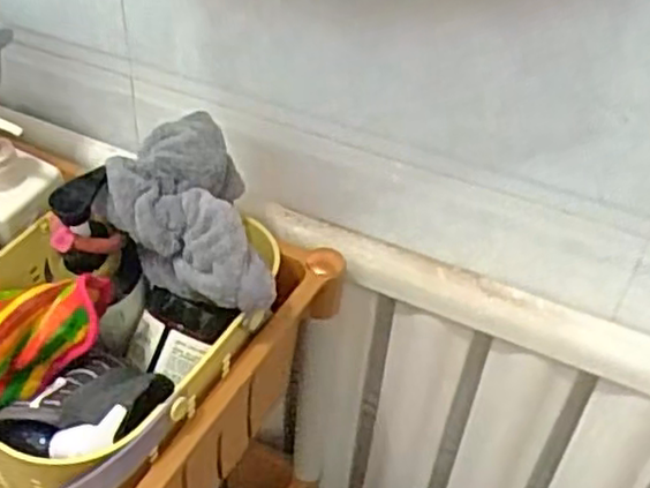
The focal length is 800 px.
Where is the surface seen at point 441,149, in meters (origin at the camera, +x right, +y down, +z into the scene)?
(0.087, -0.071, 0.637)

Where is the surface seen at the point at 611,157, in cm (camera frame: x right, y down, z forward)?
(19.2, -5.7, 58.3)

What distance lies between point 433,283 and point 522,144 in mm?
124

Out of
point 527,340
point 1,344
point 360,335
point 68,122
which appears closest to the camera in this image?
point 1,344

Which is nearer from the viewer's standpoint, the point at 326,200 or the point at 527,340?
the point at 527,340

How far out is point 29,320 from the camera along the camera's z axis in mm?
520

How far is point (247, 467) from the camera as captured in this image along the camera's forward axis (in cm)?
84.3

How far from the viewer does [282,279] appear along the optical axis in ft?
2.121

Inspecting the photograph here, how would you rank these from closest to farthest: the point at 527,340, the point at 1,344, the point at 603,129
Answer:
the point at 1,344 < the point at 603,129 < the point at 527,340

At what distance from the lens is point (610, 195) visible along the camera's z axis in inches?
23.64

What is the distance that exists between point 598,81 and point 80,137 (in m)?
0.470

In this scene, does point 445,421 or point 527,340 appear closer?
point 527,340

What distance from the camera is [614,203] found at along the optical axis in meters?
0.602

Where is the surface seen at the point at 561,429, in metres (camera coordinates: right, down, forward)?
(0.201, 0.160, 0.706)

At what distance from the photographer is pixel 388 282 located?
26.12 inches

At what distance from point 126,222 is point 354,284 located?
211 mm

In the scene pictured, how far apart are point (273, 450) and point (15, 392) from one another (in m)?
0.349

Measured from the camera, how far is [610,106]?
1.842ft

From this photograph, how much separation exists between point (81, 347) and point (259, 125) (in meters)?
0.275

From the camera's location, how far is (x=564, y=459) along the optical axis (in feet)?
2.411

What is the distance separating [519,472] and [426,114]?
358 mm

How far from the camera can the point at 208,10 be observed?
2.173 ft
